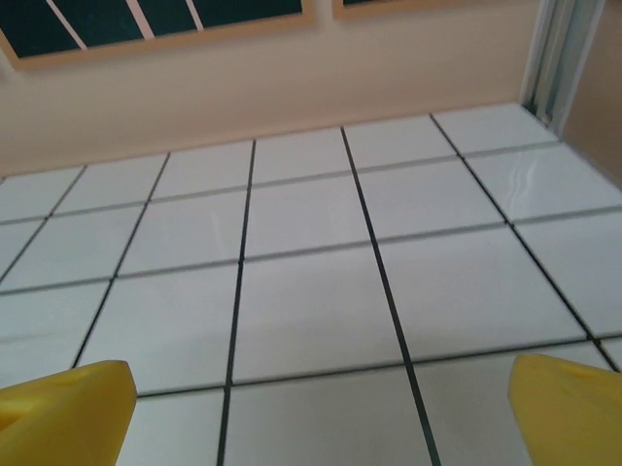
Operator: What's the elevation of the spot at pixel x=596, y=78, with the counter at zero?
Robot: 1.0 inches.
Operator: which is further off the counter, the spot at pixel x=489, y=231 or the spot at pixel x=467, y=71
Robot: The spot at pixel x=467, y=71.
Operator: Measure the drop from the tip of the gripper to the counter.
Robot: 4.3 inches.
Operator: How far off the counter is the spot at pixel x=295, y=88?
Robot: 1.4 inches.
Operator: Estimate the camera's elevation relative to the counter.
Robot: 7.7 inches.
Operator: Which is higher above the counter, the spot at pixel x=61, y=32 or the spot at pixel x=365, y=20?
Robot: The spot at pixel x=61, y=32.
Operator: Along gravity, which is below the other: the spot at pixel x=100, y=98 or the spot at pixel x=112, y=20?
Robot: The spot at pixel x=100, y=98.
